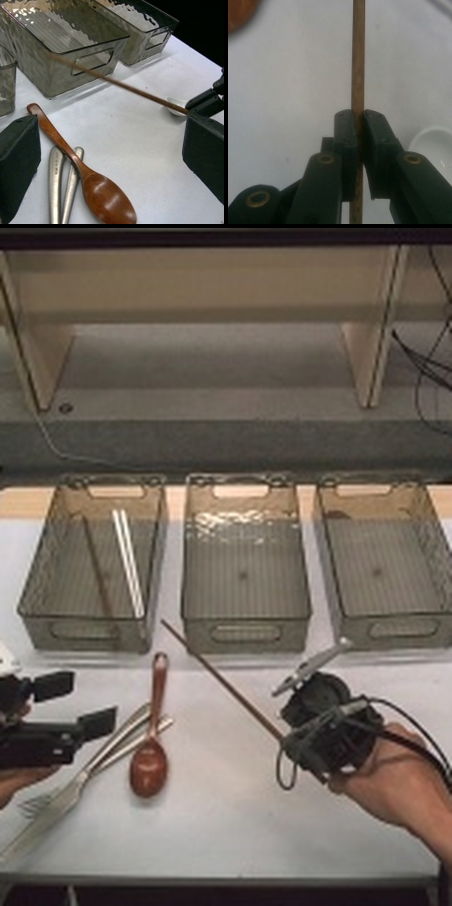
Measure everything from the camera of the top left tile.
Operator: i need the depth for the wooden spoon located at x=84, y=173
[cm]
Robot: About 21.7 cm from the camera.
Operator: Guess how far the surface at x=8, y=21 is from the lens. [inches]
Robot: The surface at x=8, y=21 sits about 10.7 in away.
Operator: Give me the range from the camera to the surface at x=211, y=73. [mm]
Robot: Approximately 514 mm.
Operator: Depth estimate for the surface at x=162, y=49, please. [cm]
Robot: The camera is 49.6 cm from the surface at x=162, y=49.
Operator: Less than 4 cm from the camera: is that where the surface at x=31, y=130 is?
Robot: no
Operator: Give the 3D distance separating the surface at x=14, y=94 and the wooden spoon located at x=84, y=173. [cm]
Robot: They're about 12.2 cm apart.
